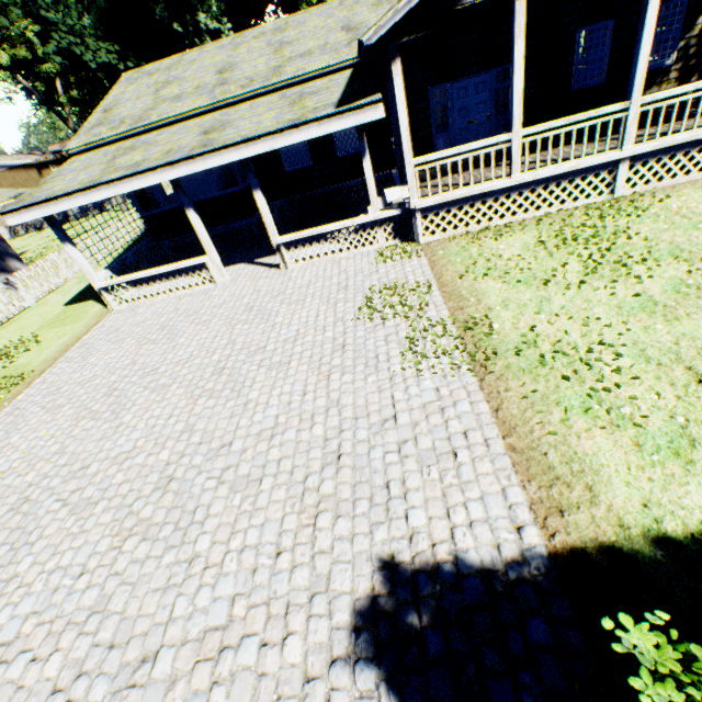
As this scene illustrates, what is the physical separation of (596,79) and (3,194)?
68.9 m

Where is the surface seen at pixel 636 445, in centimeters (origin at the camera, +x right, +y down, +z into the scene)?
(309, 102, 379)

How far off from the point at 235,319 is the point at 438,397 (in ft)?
18.8

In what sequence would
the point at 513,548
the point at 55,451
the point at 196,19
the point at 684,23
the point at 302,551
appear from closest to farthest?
the point at 513,548 → the point at 302,551 → the point at 55,451 → the point at 684,23 → the point at 196,19

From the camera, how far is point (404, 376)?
5.56 m

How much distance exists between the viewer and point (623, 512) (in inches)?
131

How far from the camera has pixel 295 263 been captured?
10.5m

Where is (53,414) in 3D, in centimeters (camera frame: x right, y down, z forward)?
(-617, 131, 727)

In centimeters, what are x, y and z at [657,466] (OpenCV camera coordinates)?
(312, 118, 357)

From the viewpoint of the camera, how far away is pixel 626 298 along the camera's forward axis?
18.9 ft

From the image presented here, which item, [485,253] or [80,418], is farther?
[485,253]

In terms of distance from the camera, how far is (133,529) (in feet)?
14.8

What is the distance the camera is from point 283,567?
3.68 meters

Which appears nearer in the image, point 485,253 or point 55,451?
point 55,451

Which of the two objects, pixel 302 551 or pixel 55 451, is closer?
pixel 302 551

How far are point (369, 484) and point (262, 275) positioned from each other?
810cm

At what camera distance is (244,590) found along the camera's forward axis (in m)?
3.59

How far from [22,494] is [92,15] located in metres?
36.6

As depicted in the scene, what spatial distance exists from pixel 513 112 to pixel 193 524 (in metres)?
10.0

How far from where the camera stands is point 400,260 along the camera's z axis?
9.12 metres

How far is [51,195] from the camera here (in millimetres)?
9031

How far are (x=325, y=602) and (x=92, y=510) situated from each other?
375cm

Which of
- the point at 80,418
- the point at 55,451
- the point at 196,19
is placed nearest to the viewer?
the point at 55,451
